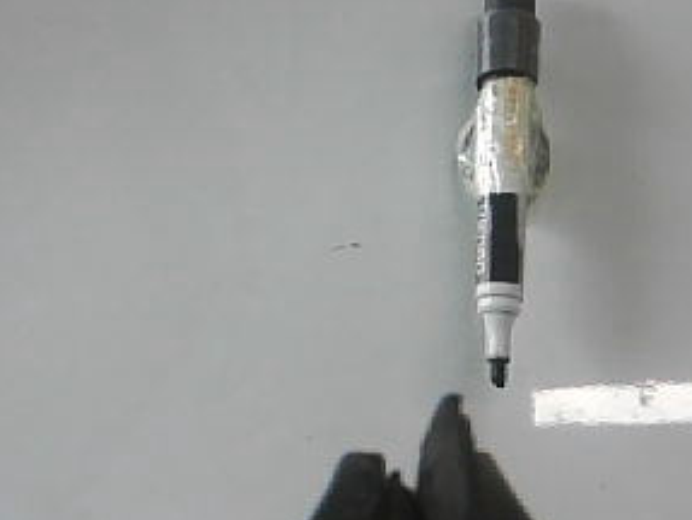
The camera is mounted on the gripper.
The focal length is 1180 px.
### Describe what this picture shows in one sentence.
An uncapped marker with clear tape wrapped around its middle is seen over a plain grey surface, with dark gripper fingers at the bottom edge and a bright white strip at the right.

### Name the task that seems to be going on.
Possibly writing or drawing with a marker.

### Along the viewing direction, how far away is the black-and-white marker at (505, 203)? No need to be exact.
approximately 35 centimetres

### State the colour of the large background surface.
The background surface is grey.

